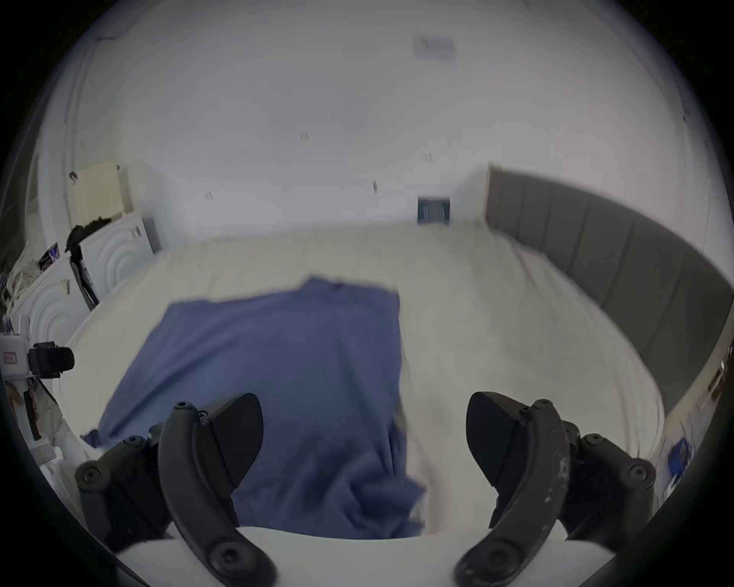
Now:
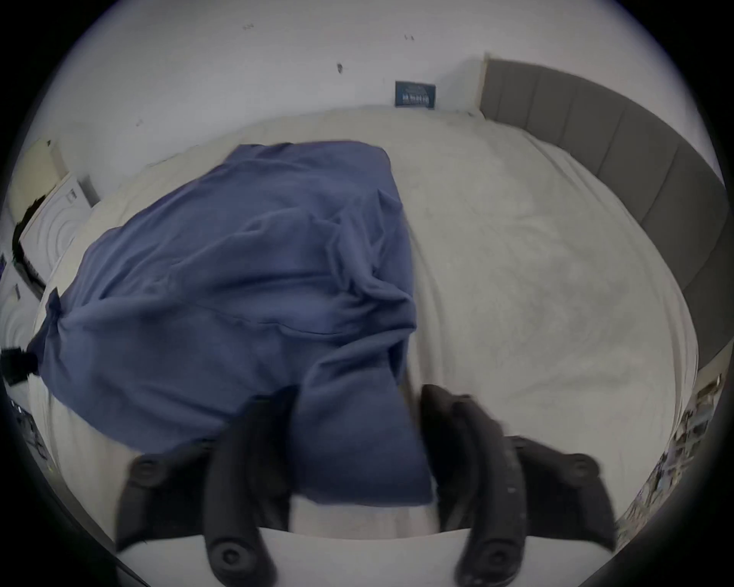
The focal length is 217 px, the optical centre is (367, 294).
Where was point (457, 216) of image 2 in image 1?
[430, 340]
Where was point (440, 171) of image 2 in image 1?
[430, 307]
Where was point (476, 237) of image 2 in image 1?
[438, 352]
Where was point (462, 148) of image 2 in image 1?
[452, 281]
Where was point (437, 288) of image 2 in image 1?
[410, 378]
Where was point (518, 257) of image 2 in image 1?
[462, 362]
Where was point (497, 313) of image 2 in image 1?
[438, 391]
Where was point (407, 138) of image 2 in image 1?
[416, 273]
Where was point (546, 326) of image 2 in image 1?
[467, 398]
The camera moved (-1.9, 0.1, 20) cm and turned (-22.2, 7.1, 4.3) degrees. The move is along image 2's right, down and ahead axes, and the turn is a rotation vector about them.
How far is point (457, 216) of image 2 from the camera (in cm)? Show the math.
In image 1: (430, 340)
Lens distortion: too large to triangulate
Depth ≈ 18.9 cm
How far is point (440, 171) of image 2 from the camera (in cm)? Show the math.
In image 1: (430, 307)
Lens distortion: too large to triangulate
Depth ≈ 23.8 cm
